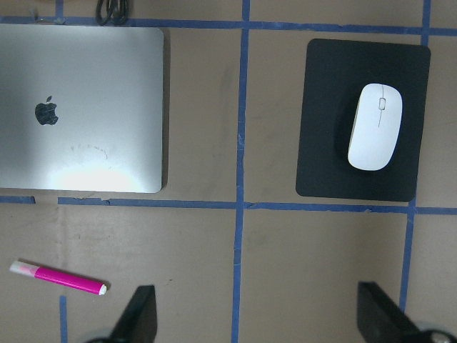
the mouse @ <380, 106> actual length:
11 centimeters
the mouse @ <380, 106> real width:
6 centimeters
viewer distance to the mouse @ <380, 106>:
42 centimeters
